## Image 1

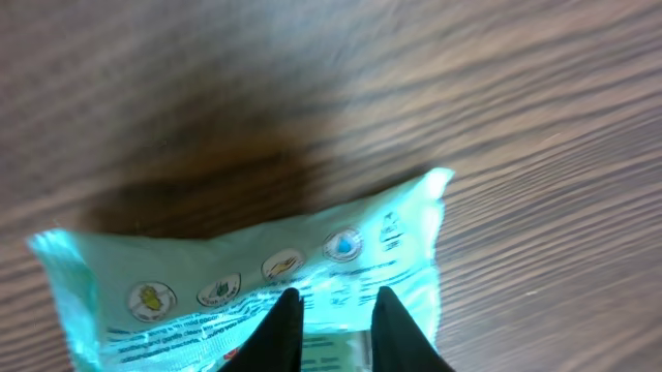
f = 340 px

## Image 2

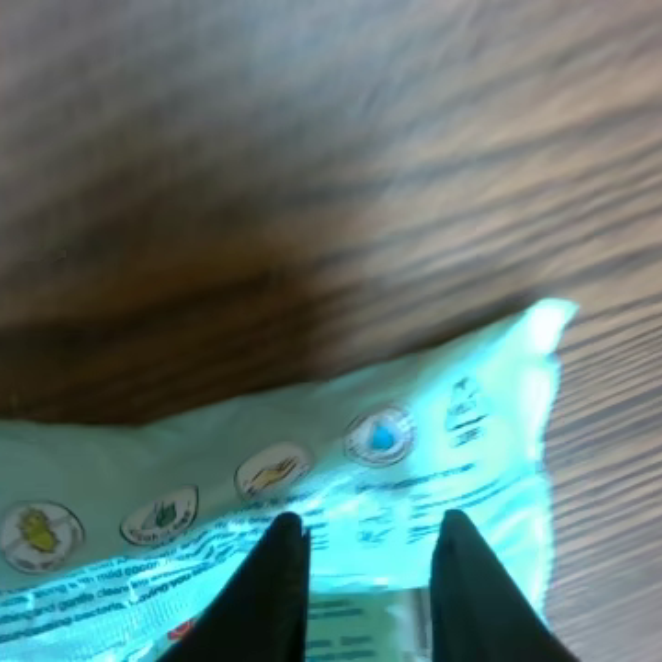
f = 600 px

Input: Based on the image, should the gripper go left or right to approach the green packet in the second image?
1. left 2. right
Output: 1
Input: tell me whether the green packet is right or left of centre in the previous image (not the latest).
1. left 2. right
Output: 1
